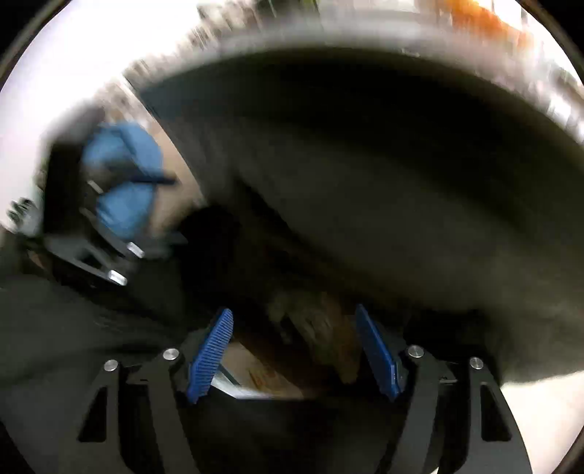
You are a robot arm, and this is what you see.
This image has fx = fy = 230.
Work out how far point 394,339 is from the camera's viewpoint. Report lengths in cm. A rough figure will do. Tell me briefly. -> Somewhere near 9 cm.
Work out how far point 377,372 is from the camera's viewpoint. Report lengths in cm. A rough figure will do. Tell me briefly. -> Somewhere near 8 cm.
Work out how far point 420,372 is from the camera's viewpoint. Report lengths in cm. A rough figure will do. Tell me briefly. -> Somewhere near 6 cm.
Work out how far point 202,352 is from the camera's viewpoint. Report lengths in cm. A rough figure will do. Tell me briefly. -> Somewhere near 8 cm.
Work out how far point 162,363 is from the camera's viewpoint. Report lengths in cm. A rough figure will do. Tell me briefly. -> Somewhere near 7 cm.
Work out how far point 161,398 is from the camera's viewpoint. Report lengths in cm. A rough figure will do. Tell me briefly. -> Somewhere near 5 cm.
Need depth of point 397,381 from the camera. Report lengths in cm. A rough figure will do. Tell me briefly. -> 6 cm.
